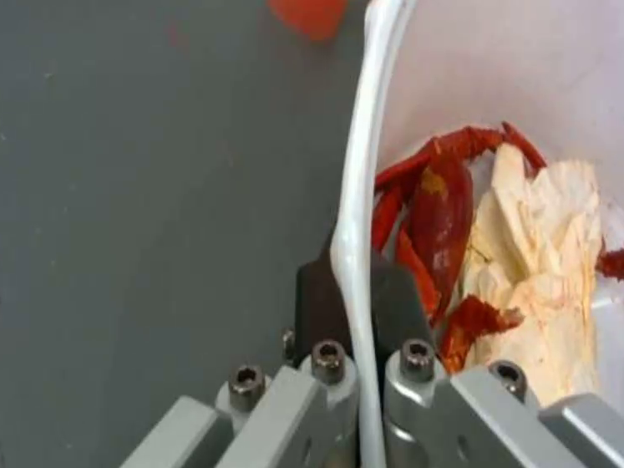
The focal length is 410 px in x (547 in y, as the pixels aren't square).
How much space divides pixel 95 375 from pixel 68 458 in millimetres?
25

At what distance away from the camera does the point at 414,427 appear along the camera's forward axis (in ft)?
0.302

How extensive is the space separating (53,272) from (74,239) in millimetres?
15

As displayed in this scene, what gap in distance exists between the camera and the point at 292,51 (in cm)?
30.1

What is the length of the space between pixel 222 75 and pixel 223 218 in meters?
0.088

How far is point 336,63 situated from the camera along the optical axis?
31.0 centimetres

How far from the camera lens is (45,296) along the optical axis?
0.168 m

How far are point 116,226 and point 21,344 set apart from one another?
55 millimetres

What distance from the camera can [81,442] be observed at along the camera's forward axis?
147 mm

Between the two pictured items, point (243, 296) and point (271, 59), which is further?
point (271, 59)

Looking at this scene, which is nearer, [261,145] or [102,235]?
[102,235]

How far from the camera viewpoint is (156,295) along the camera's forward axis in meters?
0.183

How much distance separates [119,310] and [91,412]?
34 mm

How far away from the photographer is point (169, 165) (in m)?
0.220

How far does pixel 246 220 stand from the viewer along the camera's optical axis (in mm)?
219

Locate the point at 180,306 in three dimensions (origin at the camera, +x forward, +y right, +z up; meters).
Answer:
(0.184, -0.061, -0.025)

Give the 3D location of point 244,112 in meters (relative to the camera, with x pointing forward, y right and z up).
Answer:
(0.257, -0.043, 0.057)

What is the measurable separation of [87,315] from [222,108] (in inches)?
4.90

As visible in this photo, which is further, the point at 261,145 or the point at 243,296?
the point at 261,145

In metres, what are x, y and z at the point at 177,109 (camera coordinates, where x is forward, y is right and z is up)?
(0.240, -0.080, 0.055)

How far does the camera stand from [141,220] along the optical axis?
0.652 ft
